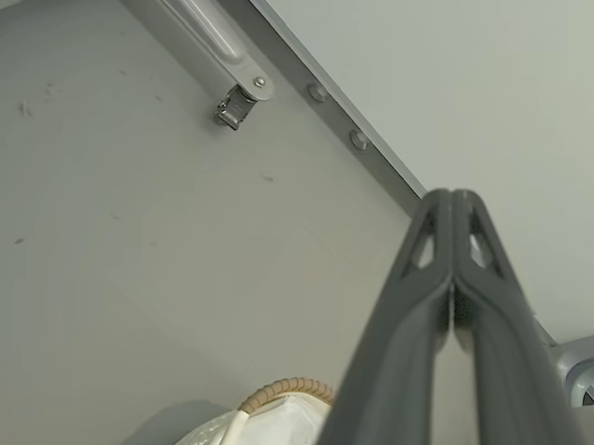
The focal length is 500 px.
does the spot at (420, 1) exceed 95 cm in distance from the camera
no
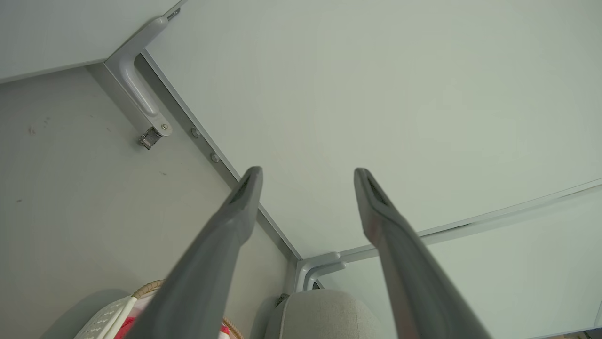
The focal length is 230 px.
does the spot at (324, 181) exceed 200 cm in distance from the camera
no
